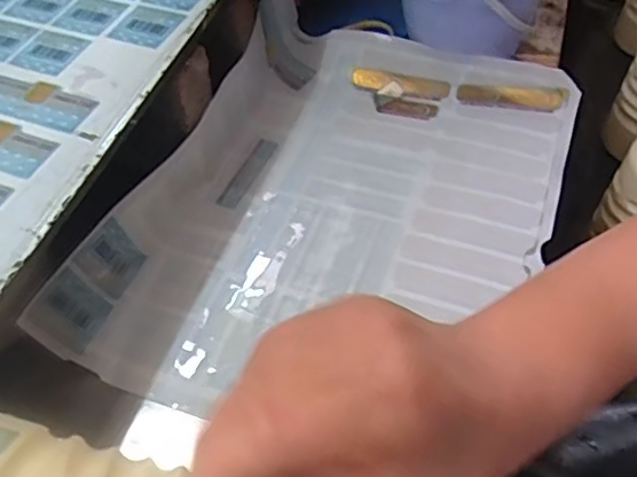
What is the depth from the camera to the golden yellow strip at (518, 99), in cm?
59.2
